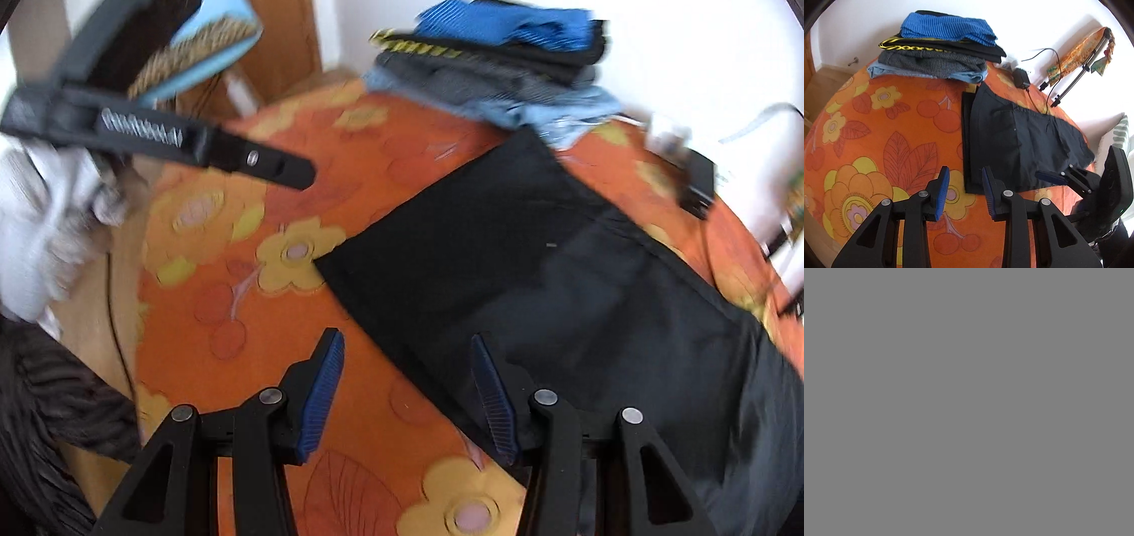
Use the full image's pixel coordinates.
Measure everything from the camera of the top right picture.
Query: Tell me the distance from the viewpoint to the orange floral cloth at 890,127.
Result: 17.1 cm
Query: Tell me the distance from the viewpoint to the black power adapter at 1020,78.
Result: 34.5 cm
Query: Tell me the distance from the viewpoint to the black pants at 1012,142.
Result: 23.4 cm
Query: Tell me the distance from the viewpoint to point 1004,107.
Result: 27.0 cm
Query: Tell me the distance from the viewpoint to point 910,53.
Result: 17.4 cm
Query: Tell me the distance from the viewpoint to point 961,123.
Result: 21.9 cm
